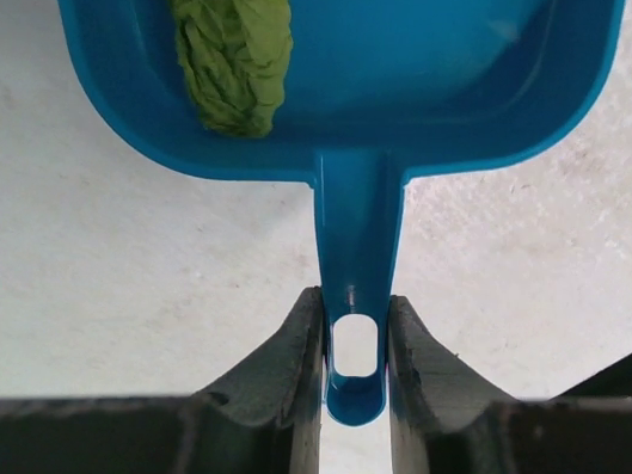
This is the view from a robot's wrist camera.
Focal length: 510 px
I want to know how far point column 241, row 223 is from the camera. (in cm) approximately 19.9 cm
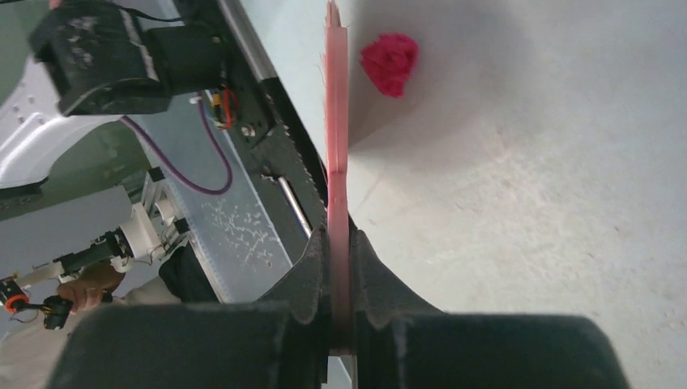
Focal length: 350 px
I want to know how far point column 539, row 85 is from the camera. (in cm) approximately 16.6 cm
